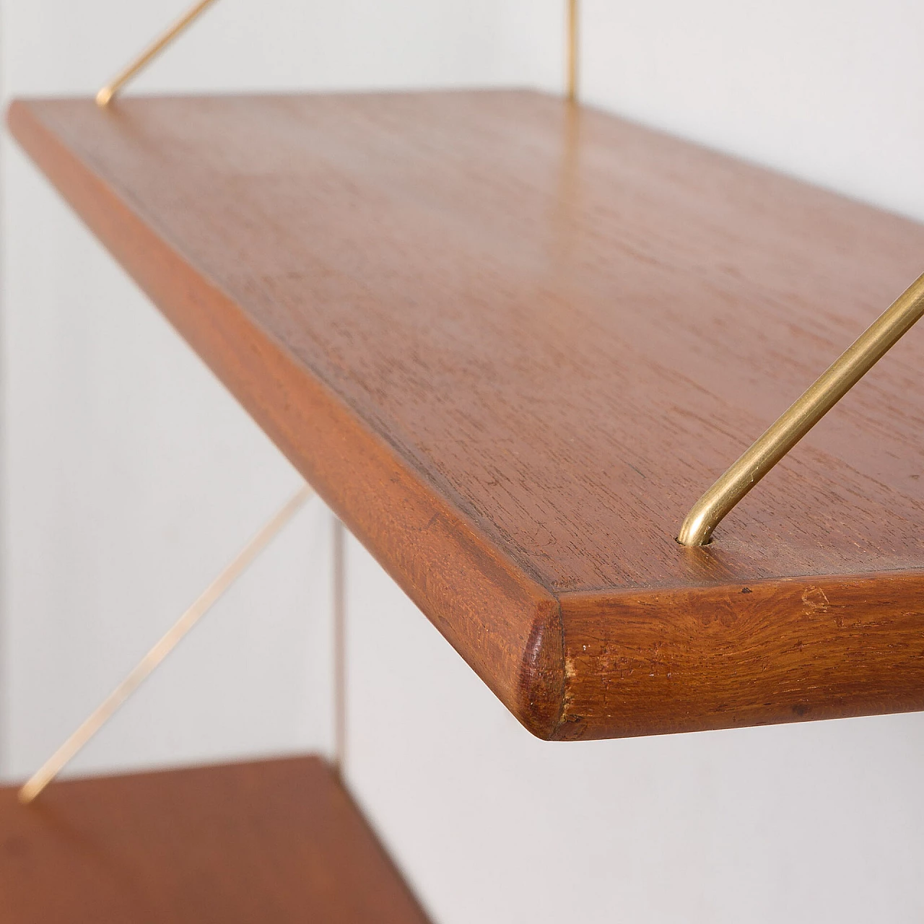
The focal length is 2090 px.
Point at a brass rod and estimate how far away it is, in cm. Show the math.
Position in the image: (162, 647)
Edges: (22, 800), (310, 490)
Size in pixels = √((310 − 22)² + (800 − 490)²) = 423 px
Actual size ≈ 25.0 cm
Distance from the camera = focal length × actual size ÷ size in pixels = 2090 × 25.0 ÷ 423 = 123.5 cm
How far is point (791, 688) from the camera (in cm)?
52.4
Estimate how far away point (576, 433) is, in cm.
58.9
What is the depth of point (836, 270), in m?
0.736
